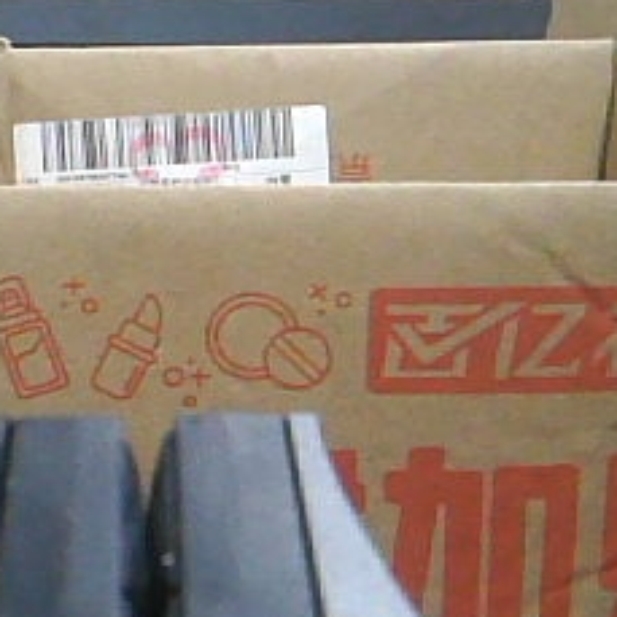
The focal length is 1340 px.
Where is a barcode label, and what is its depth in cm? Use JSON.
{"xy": [257, 144], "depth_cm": 40.7}
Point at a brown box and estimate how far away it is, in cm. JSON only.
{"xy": [564, 311], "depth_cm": 26.7}
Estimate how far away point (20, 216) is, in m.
0.264
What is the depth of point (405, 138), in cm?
40.8
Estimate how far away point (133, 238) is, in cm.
26.4
